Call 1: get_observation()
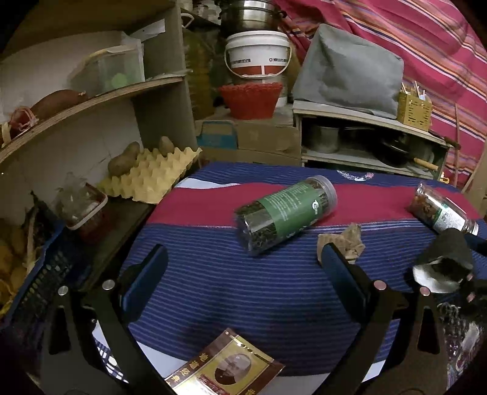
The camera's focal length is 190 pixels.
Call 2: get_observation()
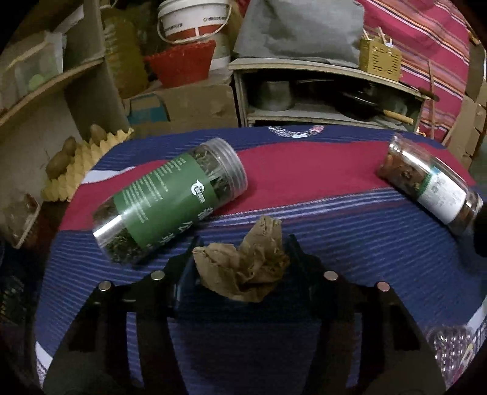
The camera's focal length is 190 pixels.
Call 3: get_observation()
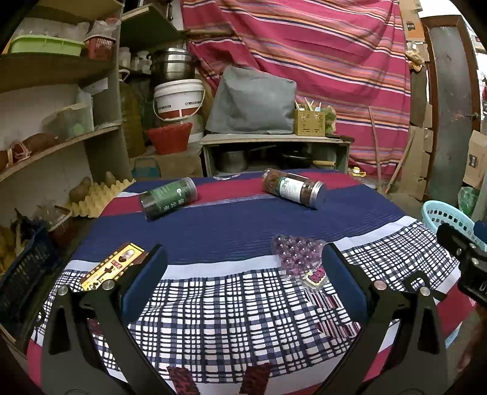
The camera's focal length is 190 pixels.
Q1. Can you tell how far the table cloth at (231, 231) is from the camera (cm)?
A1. approx. 32.8 cm

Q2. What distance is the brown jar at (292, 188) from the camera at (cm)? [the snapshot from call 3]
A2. approx. 38.5 cm

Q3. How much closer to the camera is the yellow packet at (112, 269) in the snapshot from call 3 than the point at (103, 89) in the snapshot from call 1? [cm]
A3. 10.1 cm

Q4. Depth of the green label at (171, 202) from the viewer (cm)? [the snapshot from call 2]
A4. approx. 12.5 cm

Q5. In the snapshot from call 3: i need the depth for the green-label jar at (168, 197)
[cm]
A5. approx. 37.5 cm

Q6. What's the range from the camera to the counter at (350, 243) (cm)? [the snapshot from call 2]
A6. approx. 13.4 cm

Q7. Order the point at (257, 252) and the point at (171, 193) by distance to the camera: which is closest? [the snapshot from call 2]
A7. the point at (257, 252)

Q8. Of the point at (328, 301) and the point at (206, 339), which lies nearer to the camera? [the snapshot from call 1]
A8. the point at (206, 339)

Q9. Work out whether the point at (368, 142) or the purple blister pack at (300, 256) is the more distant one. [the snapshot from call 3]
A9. the point at (368, 142)

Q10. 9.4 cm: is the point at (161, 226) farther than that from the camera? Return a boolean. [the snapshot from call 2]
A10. true

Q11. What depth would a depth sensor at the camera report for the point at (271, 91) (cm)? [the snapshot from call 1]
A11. approx. 56.9 cm

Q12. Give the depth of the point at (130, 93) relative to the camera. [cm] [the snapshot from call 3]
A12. approx. 74.9 cm

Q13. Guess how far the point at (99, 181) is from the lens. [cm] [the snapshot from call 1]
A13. approx. 51.1 cm

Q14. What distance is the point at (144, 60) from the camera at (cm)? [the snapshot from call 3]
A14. approx. 86.7 cm

